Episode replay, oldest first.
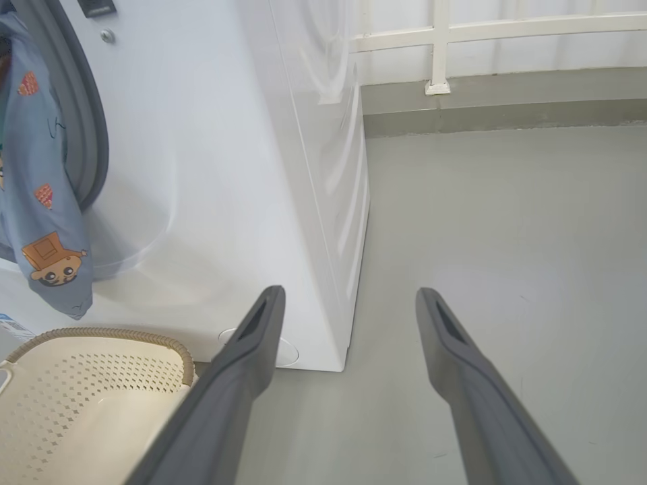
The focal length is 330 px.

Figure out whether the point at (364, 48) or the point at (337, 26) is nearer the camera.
The closer one is the point at (337, 26).
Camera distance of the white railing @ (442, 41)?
The depth is 839 mm.
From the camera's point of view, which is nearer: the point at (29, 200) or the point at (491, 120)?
Closer: the point at (29, 200)
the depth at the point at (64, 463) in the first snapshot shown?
About 471 mm.
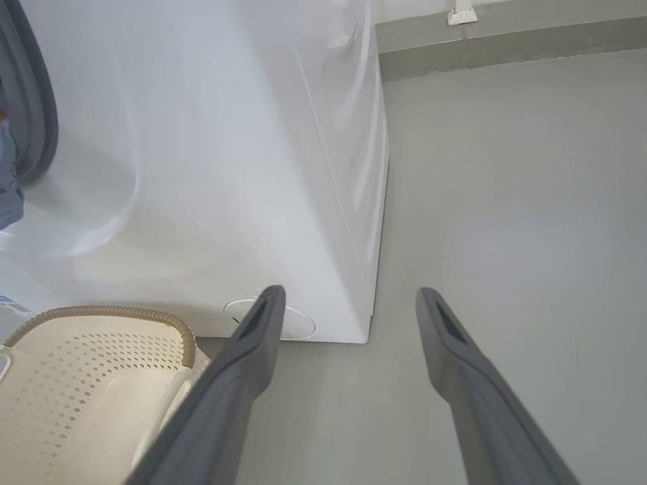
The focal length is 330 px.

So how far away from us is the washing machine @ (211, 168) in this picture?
The depth is 213 mm.
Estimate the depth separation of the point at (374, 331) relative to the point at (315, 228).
I'd say 187 mm.
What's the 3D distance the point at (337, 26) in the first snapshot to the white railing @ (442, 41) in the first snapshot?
613 mm or so.
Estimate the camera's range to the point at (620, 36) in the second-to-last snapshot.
About 800 mm from the camera.
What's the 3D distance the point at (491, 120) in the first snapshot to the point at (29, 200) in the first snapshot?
Looks like 943 mm.
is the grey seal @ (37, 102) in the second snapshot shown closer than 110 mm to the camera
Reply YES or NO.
NO.
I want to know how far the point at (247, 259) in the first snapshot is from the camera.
310 mm.
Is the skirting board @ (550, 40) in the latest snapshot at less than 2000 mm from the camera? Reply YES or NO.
YES.
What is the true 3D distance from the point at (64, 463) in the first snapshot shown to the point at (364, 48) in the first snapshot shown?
The distance is about 1049 mm.
